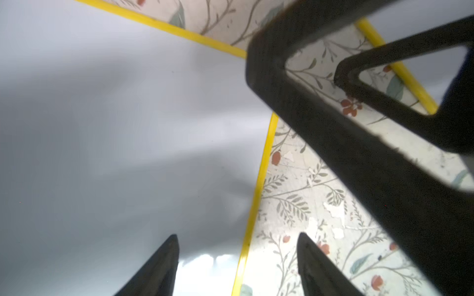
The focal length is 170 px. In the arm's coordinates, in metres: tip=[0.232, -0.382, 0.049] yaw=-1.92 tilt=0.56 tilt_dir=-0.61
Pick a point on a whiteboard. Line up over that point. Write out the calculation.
Whiteboard: pixel (135, 120)
Going straight down, the gripper lands at: (230, 221)
Offset right in the picture ≈ -0.068 m
Offset up in the picture ≈ 0.071 m
Picture right, in the arm's axes = (cos(yaw), sin(yaw)) = (cos(-1.92), sin(-1.92)) = (-0.342, -0.940)
Picture up, in the arm's axes = (-sin(yaw), cos(yaw)) = (0.940, -0.342)
Move = offset right × picture right + offset up × picture up = -0.068 × (-0.342, -0.940) + 0.071 × (0.940, -0.342) = (0.090, 0.040) m
New position = tip + move = (0.232, -0.382) + (0.090, 0.040) = (0.322, -0.342) m
Length of the move = √(0.090² + 0.040²) = 0.098 m
Lined up already (within 0.02 m)? 0.098 ≥ 0.02, so no
